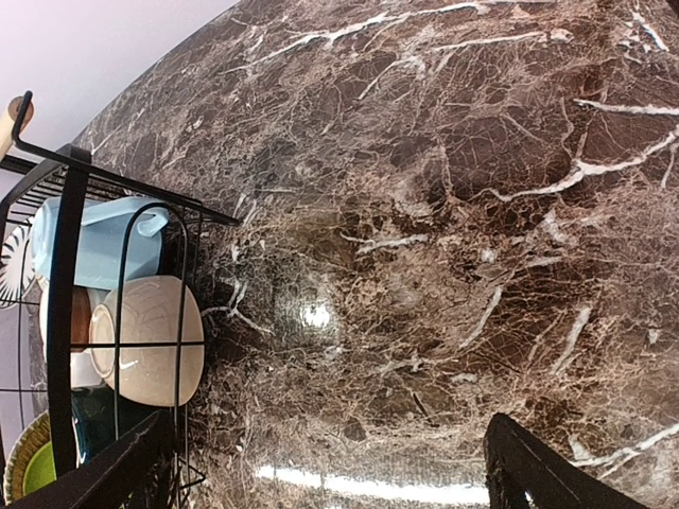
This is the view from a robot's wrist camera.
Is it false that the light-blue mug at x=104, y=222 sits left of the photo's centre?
No
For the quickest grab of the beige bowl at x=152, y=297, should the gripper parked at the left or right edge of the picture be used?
Left
